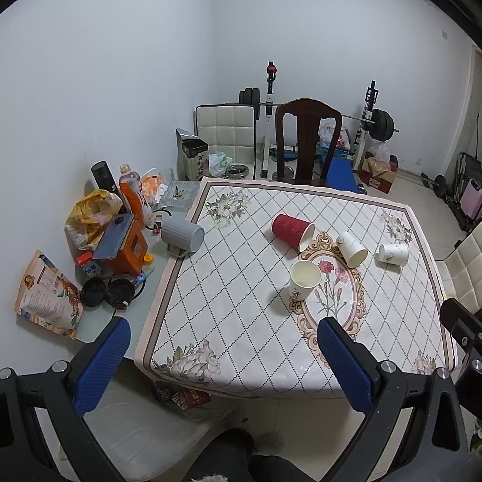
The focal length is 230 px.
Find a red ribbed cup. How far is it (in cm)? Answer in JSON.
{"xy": [295, 231], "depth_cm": 60.0}
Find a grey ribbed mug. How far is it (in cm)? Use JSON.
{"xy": [184, 236], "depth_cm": 61.6}
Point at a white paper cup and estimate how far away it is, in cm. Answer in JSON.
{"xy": [355, 253], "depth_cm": 54.7}
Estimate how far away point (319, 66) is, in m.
1.53
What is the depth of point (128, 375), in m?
0.63
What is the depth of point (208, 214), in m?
0.77
